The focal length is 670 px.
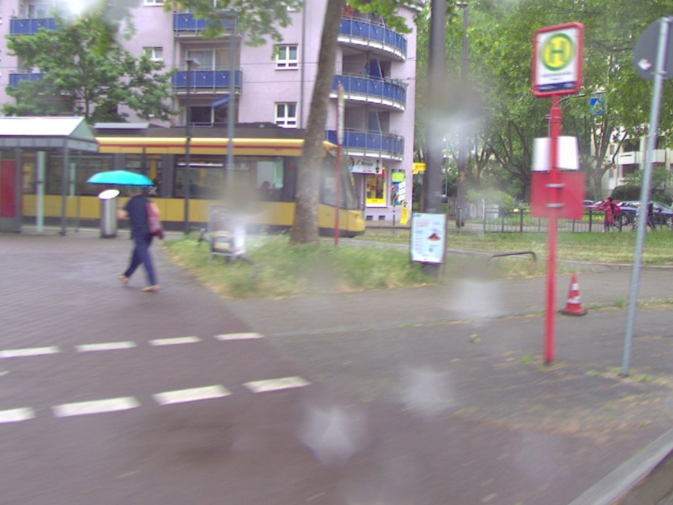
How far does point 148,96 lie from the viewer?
29370 mm

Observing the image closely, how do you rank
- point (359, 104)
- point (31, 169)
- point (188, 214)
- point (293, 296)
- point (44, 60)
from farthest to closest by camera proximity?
point (359, 104) → point (44, 60) → point (188, 214) → point (31, 169) → point (293, 296)

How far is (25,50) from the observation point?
2907cm

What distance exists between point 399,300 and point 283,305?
5.73 feet

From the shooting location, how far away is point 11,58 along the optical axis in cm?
3455

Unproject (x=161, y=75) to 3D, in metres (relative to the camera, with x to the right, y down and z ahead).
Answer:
(-8.10, -7.85, 30.16)

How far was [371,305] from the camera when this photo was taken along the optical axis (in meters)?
9.15

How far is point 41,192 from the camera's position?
687 inches

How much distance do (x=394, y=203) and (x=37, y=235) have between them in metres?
23.5

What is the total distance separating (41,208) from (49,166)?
3277 mm

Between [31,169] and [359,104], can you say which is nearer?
[31,169]

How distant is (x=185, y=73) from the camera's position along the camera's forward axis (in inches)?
1274

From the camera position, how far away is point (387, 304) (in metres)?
9.30

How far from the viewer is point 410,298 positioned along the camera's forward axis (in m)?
9.82

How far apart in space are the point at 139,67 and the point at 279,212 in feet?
50.2

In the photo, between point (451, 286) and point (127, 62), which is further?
point (127, 62)

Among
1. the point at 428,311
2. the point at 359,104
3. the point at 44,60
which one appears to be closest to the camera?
the point at 428,311

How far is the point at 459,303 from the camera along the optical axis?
954cm

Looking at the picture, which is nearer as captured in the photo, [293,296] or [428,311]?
[428,311]

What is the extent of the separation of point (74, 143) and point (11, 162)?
1.82 meters

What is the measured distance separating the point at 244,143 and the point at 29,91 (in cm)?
1584

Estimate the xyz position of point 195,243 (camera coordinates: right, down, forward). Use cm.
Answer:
(-290, -19, 1364)

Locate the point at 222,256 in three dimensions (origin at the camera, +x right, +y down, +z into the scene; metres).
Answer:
(-2.19, 0.08, 12.81)
